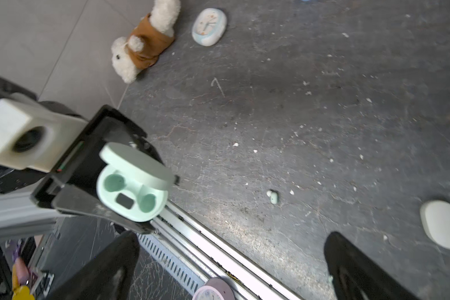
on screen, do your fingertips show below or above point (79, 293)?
The fingertips appear above point (79, 293) in the frame.
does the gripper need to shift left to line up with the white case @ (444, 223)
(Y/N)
N
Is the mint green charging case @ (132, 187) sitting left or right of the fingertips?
left
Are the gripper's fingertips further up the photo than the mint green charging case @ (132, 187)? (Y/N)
N.
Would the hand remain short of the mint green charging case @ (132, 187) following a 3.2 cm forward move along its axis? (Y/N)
Y
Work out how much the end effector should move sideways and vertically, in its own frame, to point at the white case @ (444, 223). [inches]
To line the gripper up with the white case @ (444, 223) in its own frame, it should move 12.1 in right and 5.9 in down.
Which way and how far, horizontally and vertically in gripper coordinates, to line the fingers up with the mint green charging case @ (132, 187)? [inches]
It's 3.4 in left and 1.1 in down in the gripper's frame.
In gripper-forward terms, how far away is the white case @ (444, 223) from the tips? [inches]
The white case @ (444, 223) is 5.0 in ahead.
